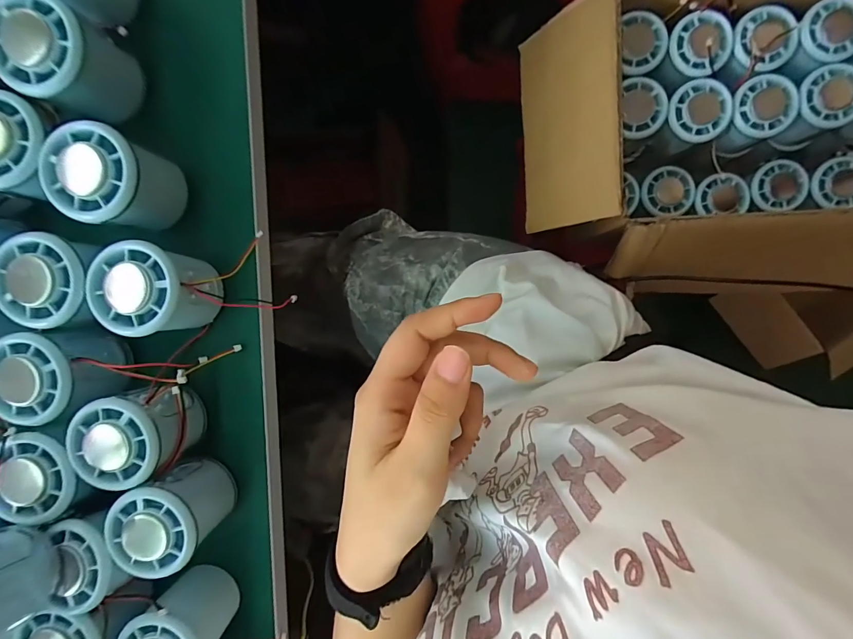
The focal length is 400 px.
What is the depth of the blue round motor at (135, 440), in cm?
26.3
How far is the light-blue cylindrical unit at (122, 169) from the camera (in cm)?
25.6
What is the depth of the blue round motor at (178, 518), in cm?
26.7
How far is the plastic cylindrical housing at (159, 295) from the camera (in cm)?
25.7
